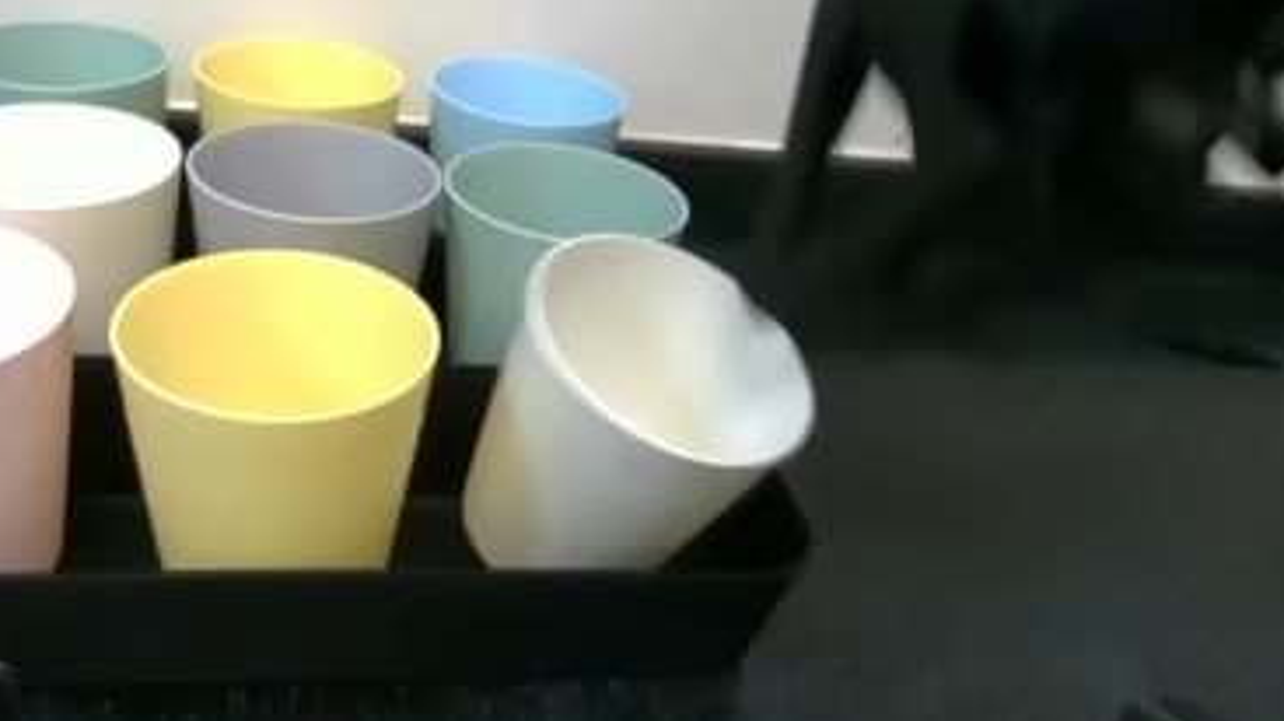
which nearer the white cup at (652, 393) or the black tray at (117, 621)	black tray
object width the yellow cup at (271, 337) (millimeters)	63
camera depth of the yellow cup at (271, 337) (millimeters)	298
